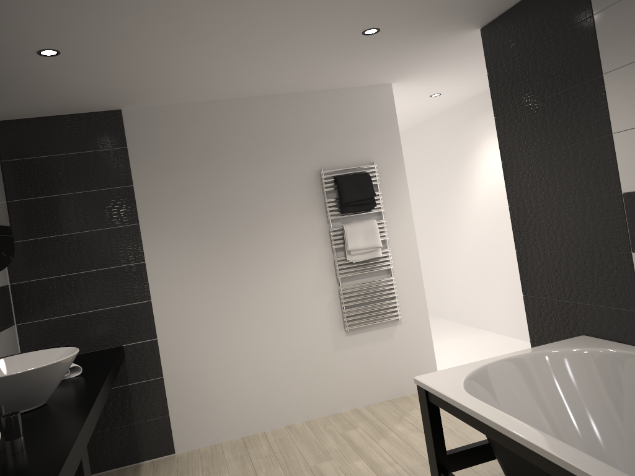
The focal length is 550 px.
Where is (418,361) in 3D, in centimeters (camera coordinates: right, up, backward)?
(83, -115, -447)

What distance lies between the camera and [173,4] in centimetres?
240

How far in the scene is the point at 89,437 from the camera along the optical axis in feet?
7.36

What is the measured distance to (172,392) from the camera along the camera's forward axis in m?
3.98

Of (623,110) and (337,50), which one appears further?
(337,50)

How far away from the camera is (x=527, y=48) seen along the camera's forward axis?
3030 mm

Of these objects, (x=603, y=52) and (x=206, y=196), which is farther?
(x=206, y=196)

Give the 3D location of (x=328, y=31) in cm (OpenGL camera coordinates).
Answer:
(6, 104, -304)

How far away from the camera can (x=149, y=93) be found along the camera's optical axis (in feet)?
12.2

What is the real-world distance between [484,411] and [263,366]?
7.64 feet

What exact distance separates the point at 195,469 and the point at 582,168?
9.88 ft

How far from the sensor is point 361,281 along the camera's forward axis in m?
4.38

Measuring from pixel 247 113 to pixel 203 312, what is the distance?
154cm

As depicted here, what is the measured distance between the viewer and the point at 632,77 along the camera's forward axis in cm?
241

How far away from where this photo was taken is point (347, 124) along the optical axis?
4411mm

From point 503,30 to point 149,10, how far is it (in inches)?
78.6

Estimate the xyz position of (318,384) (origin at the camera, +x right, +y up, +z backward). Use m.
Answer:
(0.01, -1.27, -4.25)

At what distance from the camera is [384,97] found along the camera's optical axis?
4505 millimetres

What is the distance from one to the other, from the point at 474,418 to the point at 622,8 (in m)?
1.86

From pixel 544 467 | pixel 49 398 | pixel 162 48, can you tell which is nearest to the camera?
pixel 544 467

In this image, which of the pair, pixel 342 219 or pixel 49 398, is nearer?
pixel 49 398

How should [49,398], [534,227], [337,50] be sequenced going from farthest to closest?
1. [337,50]
2. [534,227]
3. [49,398]

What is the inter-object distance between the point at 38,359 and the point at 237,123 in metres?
2.16
